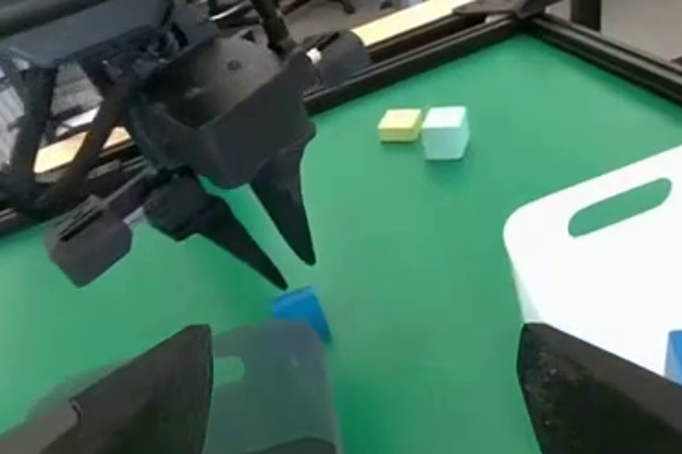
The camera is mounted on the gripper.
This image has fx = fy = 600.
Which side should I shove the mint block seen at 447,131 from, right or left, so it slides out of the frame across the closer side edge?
left
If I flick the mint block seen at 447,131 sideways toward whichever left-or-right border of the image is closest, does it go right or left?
right
